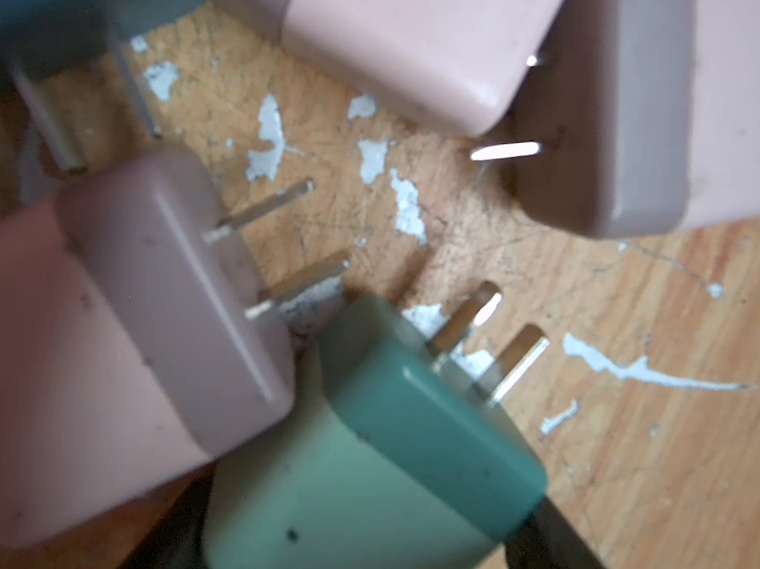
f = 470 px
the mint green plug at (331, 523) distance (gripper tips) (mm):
26
